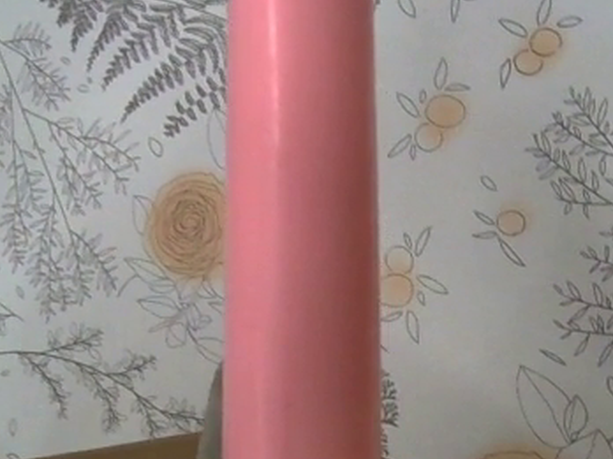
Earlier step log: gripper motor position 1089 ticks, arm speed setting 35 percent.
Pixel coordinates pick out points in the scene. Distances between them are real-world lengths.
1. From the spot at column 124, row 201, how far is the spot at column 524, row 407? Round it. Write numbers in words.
sixteen centimetres
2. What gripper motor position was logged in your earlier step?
1089 ticks
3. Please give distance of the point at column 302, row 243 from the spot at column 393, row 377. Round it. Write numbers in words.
eighteen centimetres
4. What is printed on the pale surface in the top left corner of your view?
Dark fern leaves
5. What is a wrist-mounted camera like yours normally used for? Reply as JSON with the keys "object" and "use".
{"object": "wrist-mounted camera", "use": "seeing what is in front of the gripper"}
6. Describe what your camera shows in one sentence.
A smooth pink object, shaped like a bar or tube, runs vertically through the middle of the view in front of a pale surface printed with line-drawn ferns, leafy sprigs, orange flowers and berries.
